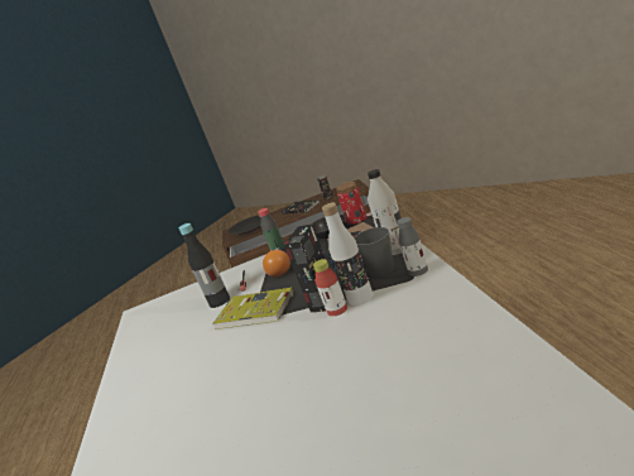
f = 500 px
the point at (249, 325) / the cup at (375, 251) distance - 34.3 cm
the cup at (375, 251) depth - 115.8 cm
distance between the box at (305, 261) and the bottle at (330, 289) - 8.1 cm
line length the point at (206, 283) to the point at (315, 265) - 37.2 cm
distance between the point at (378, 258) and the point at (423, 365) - 34.7 cm
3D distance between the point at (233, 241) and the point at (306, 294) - 162.4 cm
